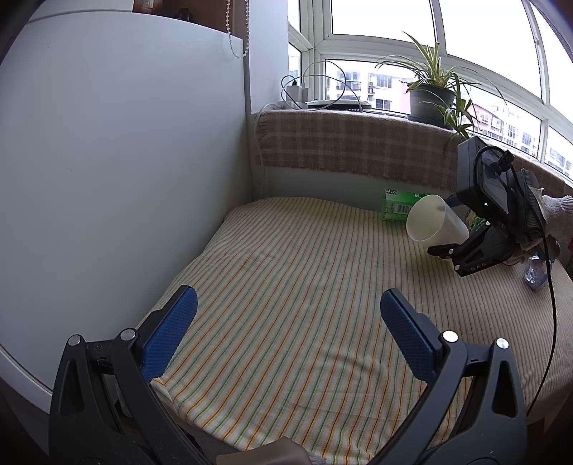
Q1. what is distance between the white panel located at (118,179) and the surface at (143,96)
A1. 5 inches

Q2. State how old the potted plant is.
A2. The photo can't show how old the plant is.

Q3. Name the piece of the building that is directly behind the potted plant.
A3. The window

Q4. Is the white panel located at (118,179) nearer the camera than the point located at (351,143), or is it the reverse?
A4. the white panel

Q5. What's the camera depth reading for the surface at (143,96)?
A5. 8 inches

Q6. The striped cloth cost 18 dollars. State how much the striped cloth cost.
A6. The striped cloth cost 18 dollars.

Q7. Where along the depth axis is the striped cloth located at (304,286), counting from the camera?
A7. 10 inches

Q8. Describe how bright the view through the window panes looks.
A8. Very bright, partly overexposed

